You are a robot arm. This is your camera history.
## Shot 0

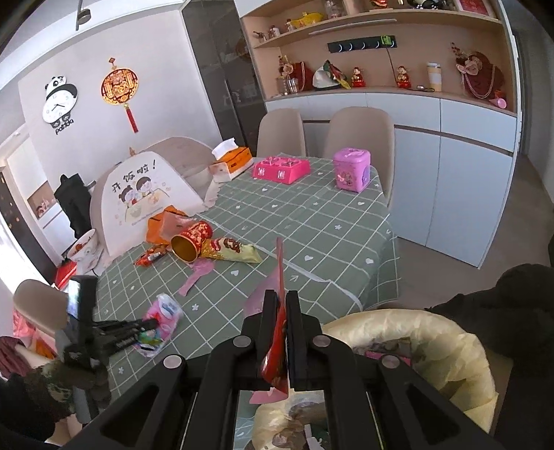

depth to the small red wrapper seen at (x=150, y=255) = 472 millimeters
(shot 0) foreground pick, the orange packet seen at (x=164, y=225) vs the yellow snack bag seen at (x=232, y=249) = the yellow snack bag
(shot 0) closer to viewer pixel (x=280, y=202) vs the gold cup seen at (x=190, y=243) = the gold cup seen at (x=190, y=243)
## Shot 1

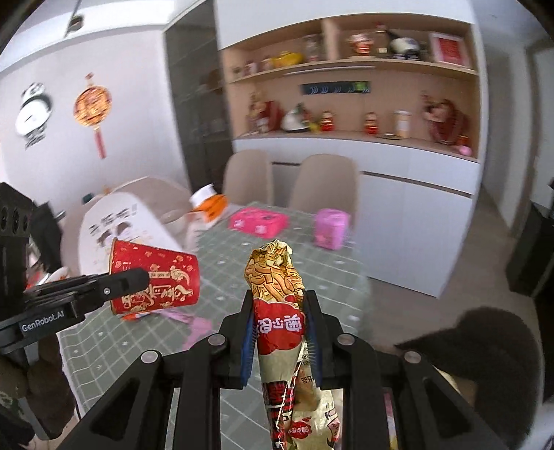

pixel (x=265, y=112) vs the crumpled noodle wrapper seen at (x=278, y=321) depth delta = 1535 millimeters
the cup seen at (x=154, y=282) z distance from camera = 163 millimeters
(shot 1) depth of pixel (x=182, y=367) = 61 millimeters
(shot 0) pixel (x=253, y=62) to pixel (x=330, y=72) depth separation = 230 millimeters
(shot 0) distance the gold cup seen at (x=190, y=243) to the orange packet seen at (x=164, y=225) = 82 millimeters
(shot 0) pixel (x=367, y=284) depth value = 324 millimeters
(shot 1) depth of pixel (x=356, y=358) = 62 millimeters
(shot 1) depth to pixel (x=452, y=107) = 876 millimeters
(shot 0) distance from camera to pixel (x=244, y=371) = 65 millimeters
